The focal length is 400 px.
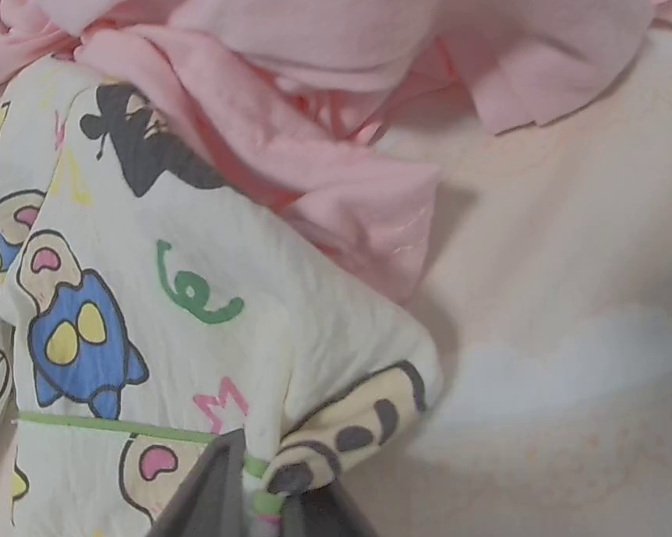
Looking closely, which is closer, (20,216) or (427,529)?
(427,529)

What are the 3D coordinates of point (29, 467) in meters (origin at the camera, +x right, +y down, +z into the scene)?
(-0.080, 0.057, 0.084)

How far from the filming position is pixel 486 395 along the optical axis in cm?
7.2

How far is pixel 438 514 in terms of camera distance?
0.226 ft

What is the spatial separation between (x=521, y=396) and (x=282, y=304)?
0.046 metres

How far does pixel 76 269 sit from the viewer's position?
0.284 feet

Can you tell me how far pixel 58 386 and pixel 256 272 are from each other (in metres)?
0.066

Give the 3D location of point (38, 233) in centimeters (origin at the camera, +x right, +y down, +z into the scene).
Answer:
(-8.2, -0.8, 9.2)

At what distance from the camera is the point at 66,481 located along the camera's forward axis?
85 mm

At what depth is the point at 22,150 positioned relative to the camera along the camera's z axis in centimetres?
9.5

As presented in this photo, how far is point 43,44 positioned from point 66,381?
0.397 feet

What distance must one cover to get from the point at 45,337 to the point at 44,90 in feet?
0.242

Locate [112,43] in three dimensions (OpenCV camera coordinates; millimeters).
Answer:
(-58, -60, 86)

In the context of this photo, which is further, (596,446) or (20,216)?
(20,216)

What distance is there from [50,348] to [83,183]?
45mm

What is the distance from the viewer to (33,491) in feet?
0.278

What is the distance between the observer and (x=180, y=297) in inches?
2.99

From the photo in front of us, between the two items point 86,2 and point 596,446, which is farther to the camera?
point 86,2

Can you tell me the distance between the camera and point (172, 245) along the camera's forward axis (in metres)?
0.073

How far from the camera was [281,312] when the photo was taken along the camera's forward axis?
0.073 metres
